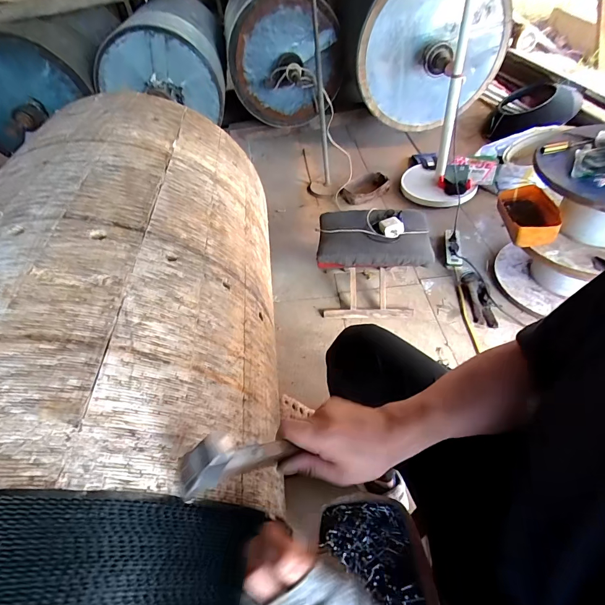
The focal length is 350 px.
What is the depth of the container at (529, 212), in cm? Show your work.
Endpoints: (500, 215), (560, 216)
Physical size ≈ 17.8 cm
Size in pixels = √((560 − 500)² + (216 − 215)²) = 60 px
Depth = focal length × physical size ÷ size in pixels = 350 × 17.8 ÷ 60 = 103.8 cm
